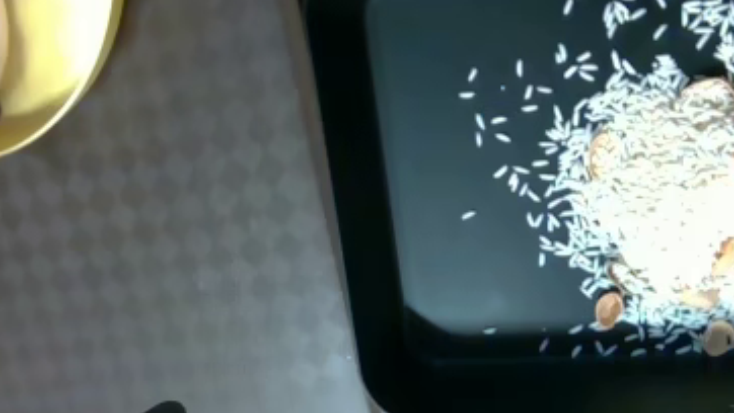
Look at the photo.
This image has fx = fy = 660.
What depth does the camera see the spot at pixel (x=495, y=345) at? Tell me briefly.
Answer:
Somewhere near 28.4 cm.
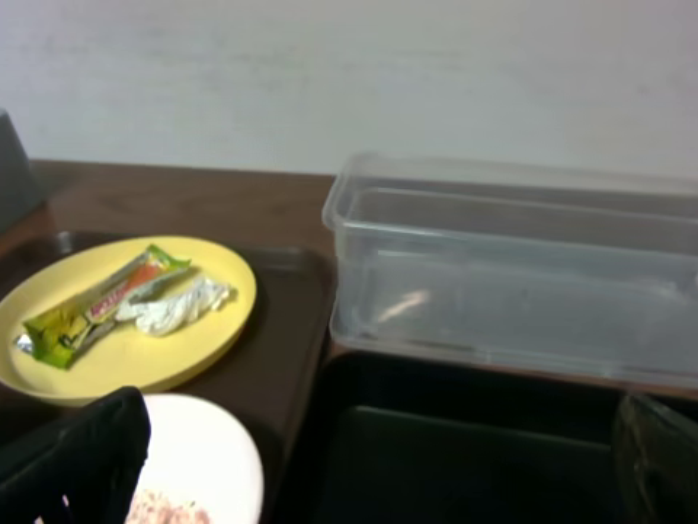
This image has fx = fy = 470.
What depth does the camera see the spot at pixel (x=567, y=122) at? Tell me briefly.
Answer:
Somewhere near 55.6 cm.
